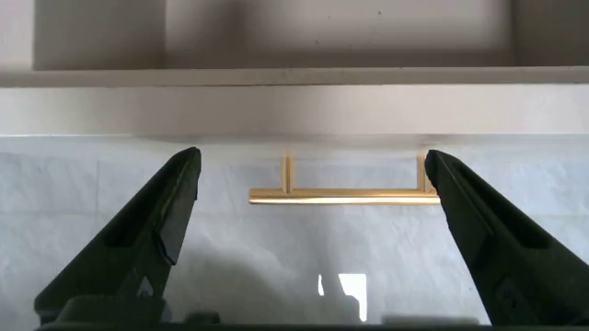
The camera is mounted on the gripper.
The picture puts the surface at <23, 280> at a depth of 69.1cm.
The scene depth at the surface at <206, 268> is 68.4cm.
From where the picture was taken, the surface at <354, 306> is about 68.6cm away.
